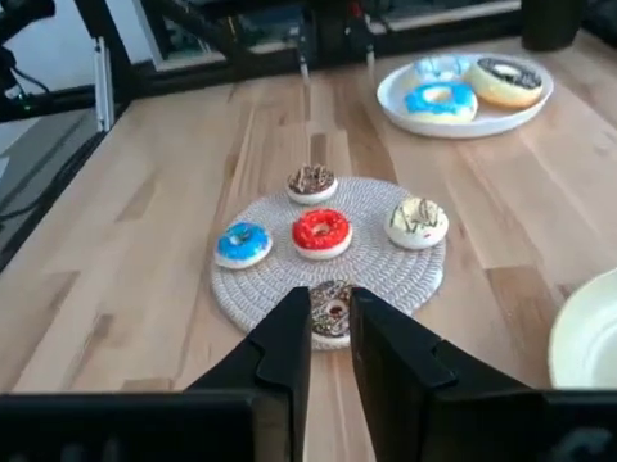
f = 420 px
Operator: If I exchange the positions of the cream mini donut at pixel <417, 223> and the blue donut at pixel <244, 238>, which way does the blue donut at pixel <244, 238> travel in this photo, left or right?
Robot: right
Operator: Suppose the cream mini donut at pixel <417, 223> and the red donut at pixel <321, 225> swapped spots. In the image, which side of the cream mini donut at pixel <417, 223> would the red donut at pixel <321, 225> then be on: left or right?
Robot: right
Operator: From the camera's perspective, should a hand pushing the blue donut at pixel <244, 238> sideways toward the gripper start on its left or right side?
Robot: left
Operator: Which border of the frame, left or right, lies furthest from the white plate at pixel <496, 121>?
Robot: left
